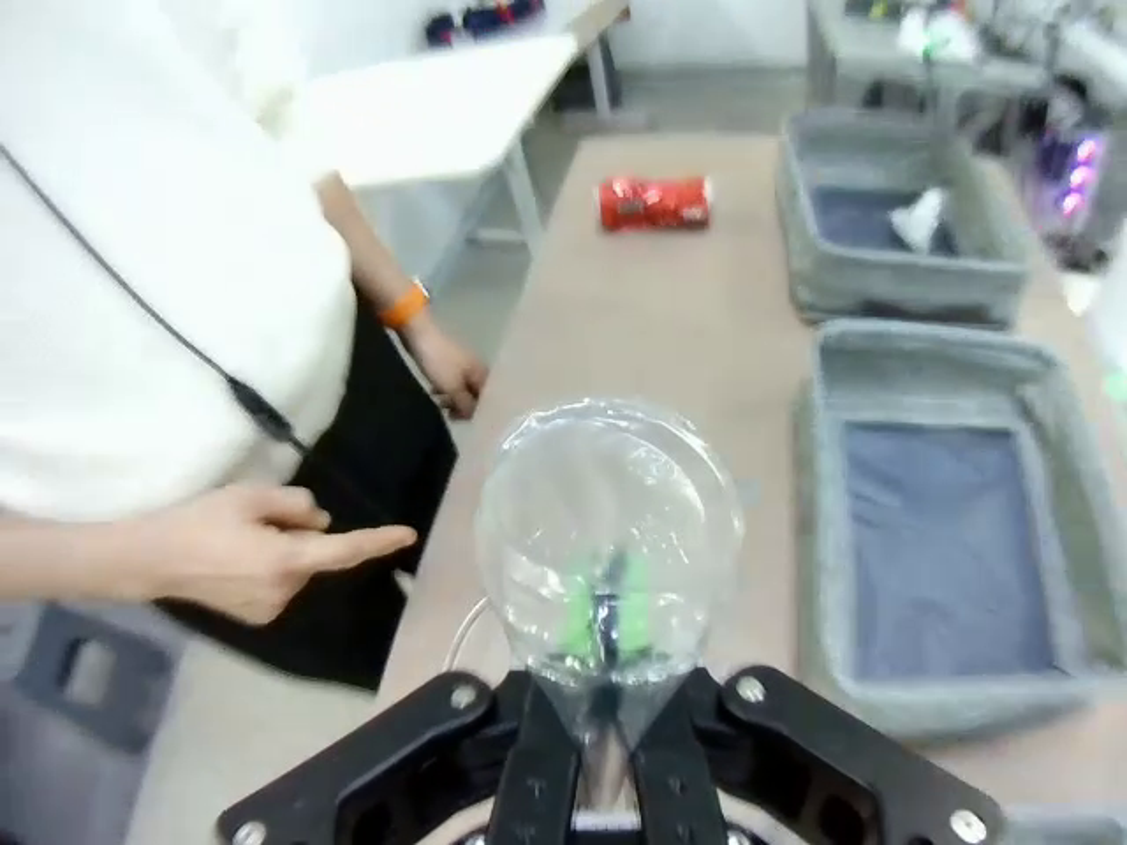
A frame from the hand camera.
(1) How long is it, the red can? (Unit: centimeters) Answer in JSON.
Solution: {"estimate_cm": 12.1}
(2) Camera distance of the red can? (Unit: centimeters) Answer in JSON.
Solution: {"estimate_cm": 66.3}
